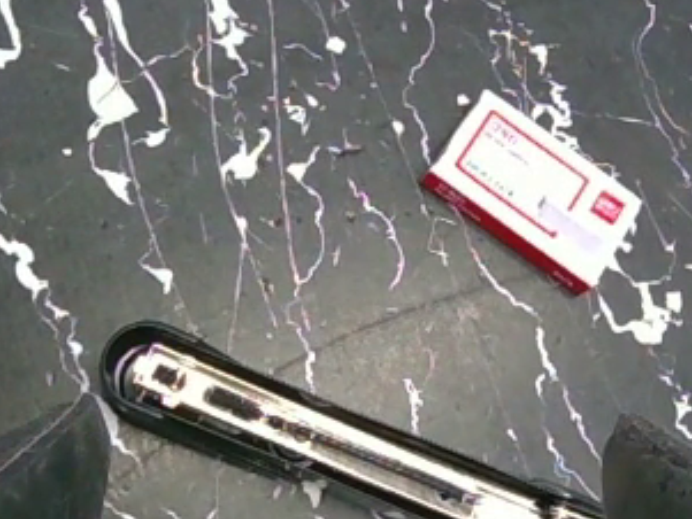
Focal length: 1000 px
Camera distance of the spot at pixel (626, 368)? 0.34 m
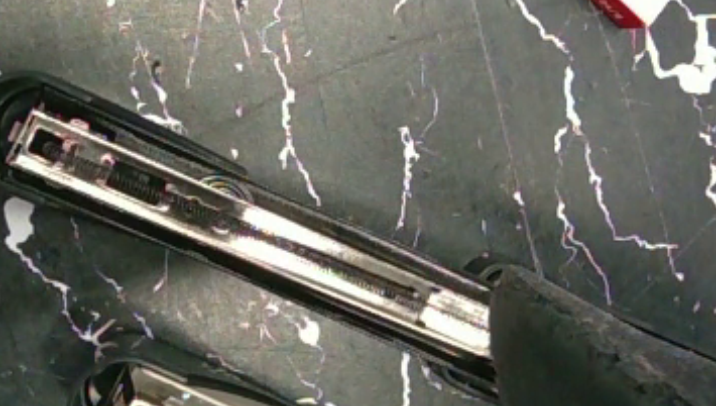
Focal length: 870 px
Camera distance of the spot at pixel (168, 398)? 0.20 m
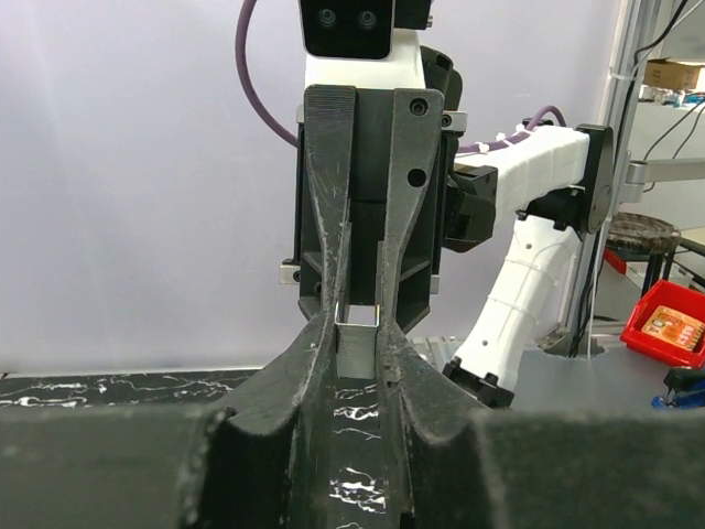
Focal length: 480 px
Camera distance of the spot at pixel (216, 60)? 0.65 m
